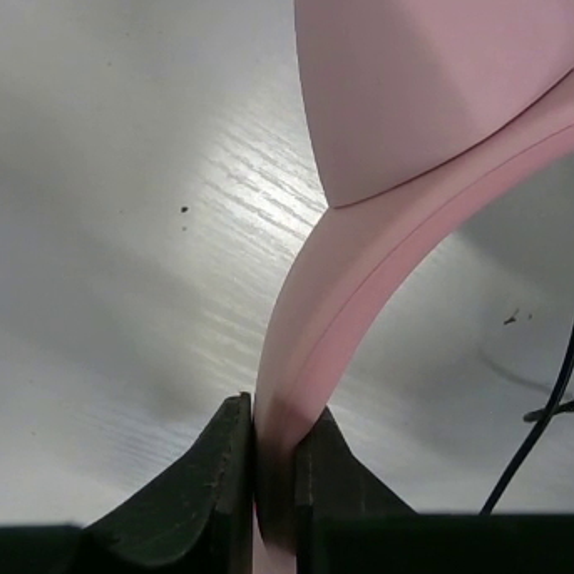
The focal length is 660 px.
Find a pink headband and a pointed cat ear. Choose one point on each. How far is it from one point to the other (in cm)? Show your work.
Pink headband: pixel (462, 64), depth: about 8.9 cm
Pointed cat ear: pixel (435, 30), depth: about 9.0 cm
Gap in the image plane: about 0.6 cm
Depth gap = 9.0 - 8.9 = 0.1 cm
Total distance = sqrt(gap in the image plane^2 + depth gap^2) = sqrt(0.6^2 + 0.1^2) = 0.6 cm
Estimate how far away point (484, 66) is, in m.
0.089
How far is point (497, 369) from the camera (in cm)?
25.1
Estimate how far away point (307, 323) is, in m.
0.105
